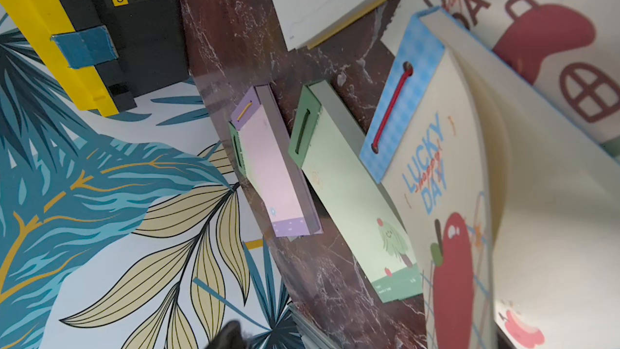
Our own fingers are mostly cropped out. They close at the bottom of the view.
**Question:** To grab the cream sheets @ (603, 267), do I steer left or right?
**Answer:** Right.

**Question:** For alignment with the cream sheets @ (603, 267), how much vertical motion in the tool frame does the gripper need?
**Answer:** 10 mm up.

